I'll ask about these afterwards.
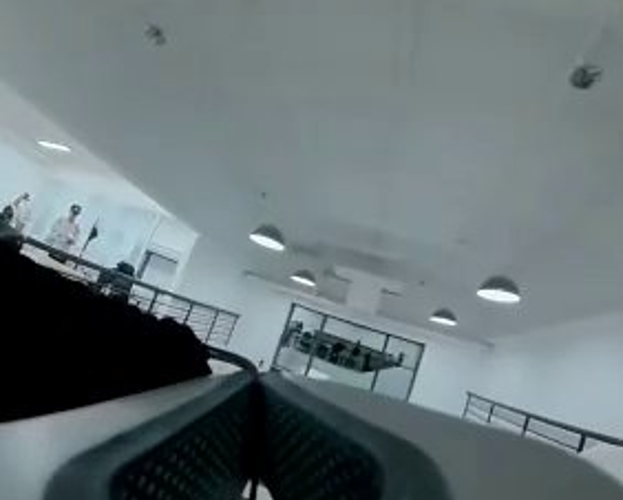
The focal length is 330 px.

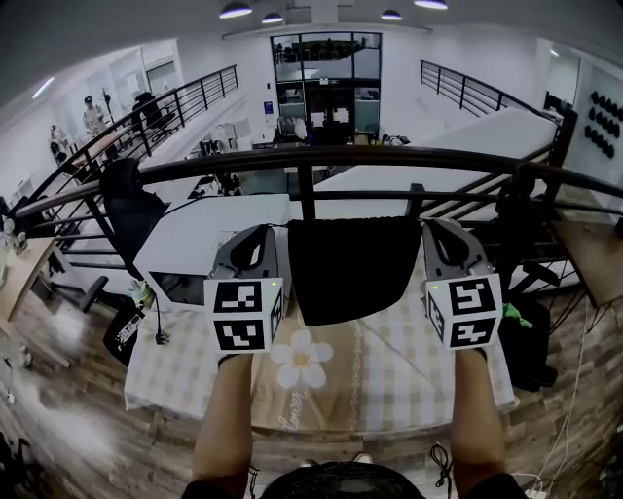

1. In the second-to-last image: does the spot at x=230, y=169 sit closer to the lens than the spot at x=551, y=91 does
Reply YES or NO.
NO
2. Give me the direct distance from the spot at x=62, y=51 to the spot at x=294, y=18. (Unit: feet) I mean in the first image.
6.9 ft
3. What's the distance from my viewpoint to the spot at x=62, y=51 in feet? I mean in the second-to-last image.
7.0 ft
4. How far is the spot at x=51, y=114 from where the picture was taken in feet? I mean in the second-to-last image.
7.7 ft
